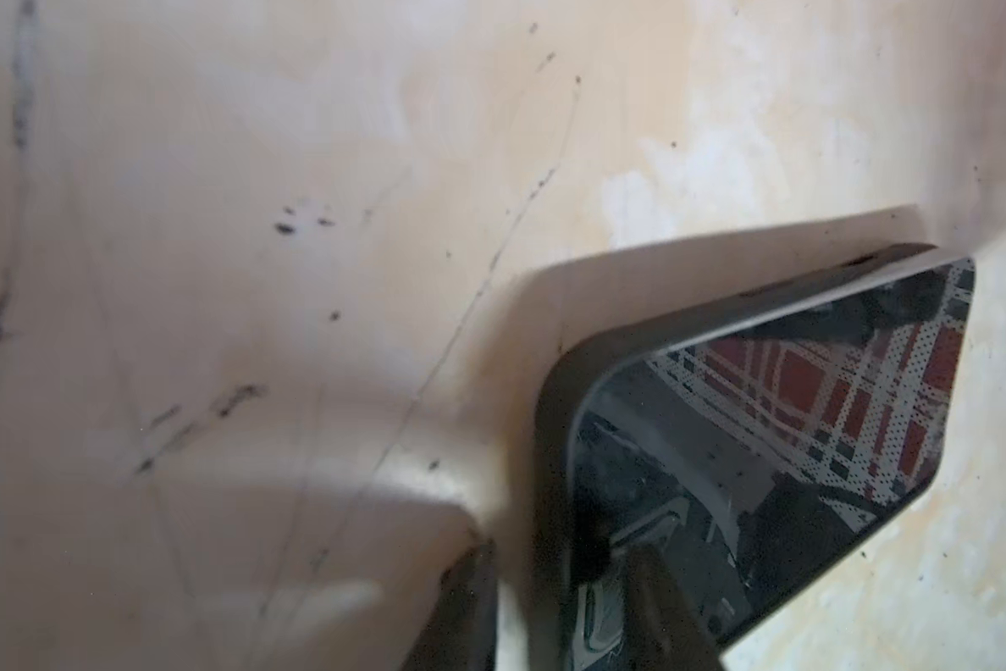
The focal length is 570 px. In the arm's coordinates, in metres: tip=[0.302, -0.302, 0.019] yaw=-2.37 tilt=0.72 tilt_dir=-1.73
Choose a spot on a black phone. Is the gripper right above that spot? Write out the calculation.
Black phone: at (743, 424)
Spot straight below the gripper: (555, 584)
Gap right in the picture ≈ 0.044 m
Gap up in the picture ≈ 0.018 m
Picture right, in the arm's axes = (cos(yaw), sin(yaw)) = (cos(-2.37), sin(-2.37)) = (-0.717, -0.697)
Picture up, in the arm's axes = (-sin(yaw), cos(yaw)) = (0.697, -0.717)
Move = gap right × picture right + gap up × picture up = 0.044 × (-0.717, -0.697) + 0.018 × (0.697, -0.717) = (-0.019, -0.044) m
New position = tip + move = (0.302, -0.302) + (-0.019, -0.044) = (0.283, -0.346) m
Length of the move = √((-0.019)² + (-0.044)²) = 0.048 m
Lined up (within 0.02 m)? 0.048 ≥ 0.02, so no
